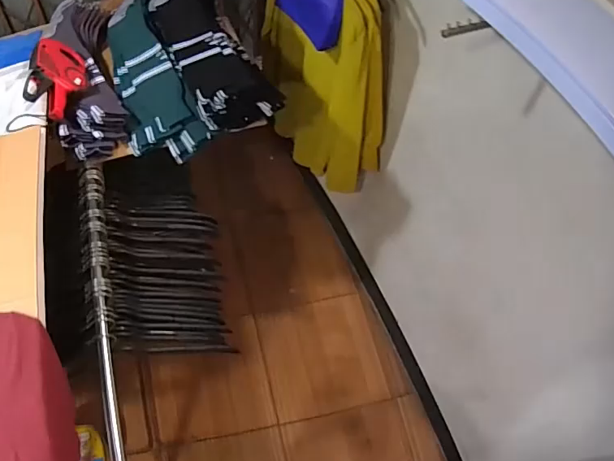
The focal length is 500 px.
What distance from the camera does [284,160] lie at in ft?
6.487

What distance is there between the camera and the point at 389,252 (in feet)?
5.135

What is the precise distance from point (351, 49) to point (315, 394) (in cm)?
102.4

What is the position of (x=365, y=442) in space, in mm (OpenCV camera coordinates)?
(193, 632, 1418)

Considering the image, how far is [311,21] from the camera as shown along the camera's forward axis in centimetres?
118.9

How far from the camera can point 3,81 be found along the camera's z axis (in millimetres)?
867

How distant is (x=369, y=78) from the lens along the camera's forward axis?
48.82 inches

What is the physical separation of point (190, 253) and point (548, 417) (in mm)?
958

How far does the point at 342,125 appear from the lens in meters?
1.357

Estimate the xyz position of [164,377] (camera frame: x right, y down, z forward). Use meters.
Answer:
(-0.453, 0.468, 1.503)

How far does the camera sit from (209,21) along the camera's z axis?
105.3 cm

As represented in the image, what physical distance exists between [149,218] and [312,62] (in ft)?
2.249

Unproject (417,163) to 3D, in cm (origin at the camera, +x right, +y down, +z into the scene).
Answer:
(31.3, -19.4, 137.7)

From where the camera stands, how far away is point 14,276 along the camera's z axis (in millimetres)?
609

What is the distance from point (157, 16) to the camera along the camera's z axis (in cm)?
101.9

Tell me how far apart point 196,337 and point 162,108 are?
0.452 meters
